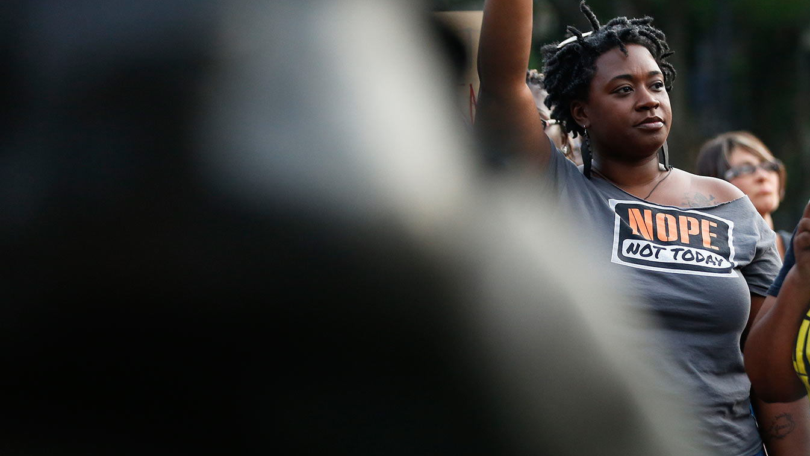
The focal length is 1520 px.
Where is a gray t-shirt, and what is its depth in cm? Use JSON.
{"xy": [683, 294], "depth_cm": 265.6}
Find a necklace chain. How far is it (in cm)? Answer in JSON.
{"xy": [650, 191], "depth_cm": 277.8}
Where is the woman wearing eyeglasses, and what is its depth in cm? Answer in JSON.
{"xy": [764, 197], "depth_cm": 398.1}
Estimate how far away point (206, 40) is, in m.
1.94
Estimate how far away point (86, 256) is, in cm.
192.1
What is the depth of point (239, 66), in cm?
193.6
